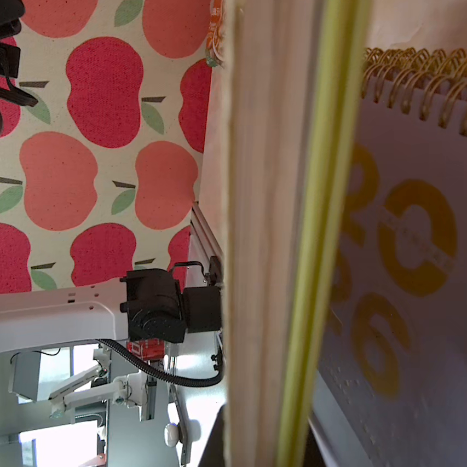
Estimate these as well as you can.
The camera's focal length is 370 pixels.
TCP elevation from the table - 5.3 in
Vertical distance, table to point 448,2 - 0.0 in
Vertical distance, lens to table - 6.8 in
